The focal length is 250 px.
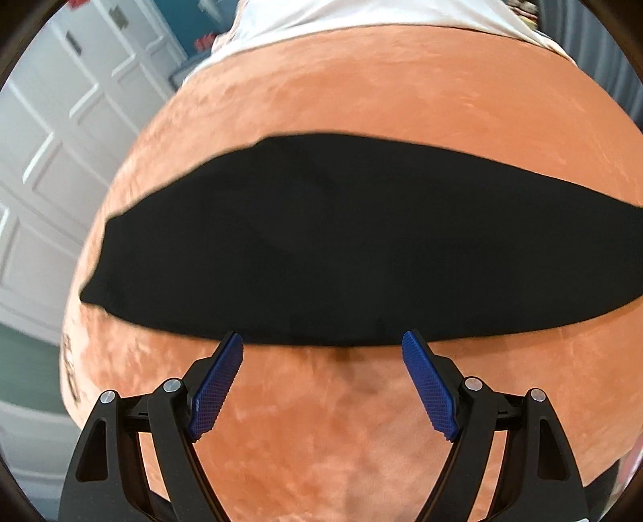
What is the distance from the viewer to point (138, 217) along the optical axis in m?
0.29

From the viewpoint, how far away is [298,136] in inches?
9.84

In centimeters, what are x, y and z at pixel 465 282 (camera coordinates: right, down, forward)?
(10.6, 0.9, 16.3)

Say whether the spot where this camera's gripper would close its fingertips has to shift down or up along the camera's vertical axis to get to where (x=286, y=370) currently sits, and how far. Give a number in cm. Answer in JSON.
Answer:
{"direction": "down", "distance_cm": 4.1}

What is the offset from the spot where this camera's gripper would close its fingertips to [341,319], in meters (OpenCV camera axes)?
(0.014, 0.001, 0.045)

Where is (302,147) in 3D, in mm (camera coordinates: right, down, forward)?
(-22, -132, 244)

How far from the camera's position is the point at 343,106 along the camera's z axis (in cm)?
30.2

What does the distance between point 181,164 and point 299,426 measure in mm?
411

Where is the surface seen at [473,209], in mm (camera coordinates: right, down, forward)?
(129, -52, 181)

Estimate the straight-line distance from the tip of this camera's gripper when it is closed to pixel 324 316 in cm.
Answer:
4.9

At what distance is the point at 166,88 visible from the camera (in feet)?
3.63

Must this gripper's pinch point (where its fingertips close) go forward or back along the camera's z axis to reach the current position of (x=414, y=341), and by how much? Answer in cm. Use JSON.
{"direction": "back", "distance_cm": 2.8}

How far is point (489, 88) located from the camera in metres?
0.27

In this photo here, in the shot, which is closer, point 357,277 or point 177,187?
point 357,277

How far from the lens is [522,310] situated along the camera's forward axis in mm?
144

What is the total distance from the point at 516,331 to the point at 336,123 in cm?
30.7

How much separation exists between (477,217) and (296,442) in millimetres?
228

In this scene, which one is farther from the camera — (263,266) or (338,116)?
(338,116)

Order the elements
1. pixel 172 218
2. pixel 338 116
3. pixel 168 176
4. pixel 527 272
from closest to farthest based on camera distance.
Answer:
pixel 527 272 → pixel 172 218 → pixel 338 116 → pixel 168 176

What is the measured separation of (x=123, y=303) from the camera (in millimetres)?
235

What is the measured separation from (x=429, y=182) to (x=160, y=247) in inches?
11.62

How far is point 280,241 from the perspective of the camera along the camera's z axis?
0.21 metres

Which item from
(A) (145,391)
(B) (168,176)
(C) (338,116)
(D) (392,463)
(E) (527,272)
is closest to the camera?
(D) (392,463)

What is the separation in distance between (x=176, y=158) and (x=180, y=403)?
44.1 cm

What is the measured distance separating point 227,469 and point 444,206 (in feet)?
0.95

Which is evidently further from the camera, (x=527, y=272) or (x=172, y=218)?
(x=172, y=218)

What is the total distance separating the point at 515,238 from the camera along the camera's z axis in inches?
6.41
